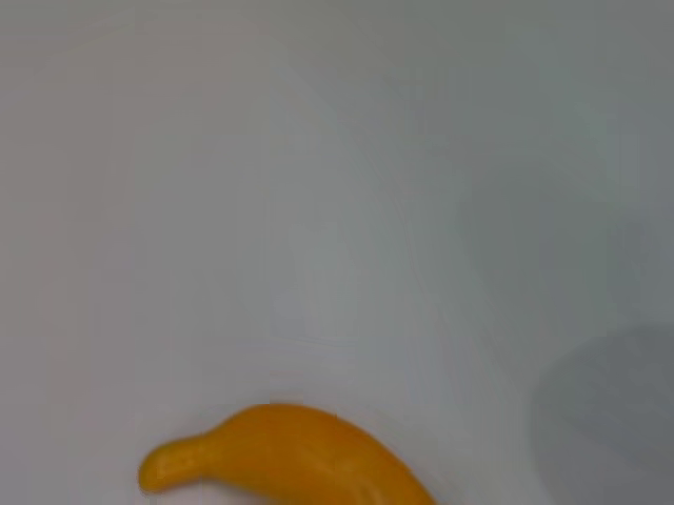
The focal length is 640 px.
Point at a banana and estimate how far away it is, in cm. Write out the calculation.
Position in the image: (298, 455)
Edges: (166, 444), (402, 463)
Apparent size = sqrt((402 - 166)^2 + (463 - 444)^2) = 237 px
Actual size: about 9.3 cm
Depth = focal length * actual size / apparent size = 640 * 9.3 / 237 = 25.1 cm
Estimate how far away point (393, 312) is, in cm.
32.0
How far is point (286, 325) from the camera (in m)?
0.310
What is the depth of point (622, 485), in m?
0.277
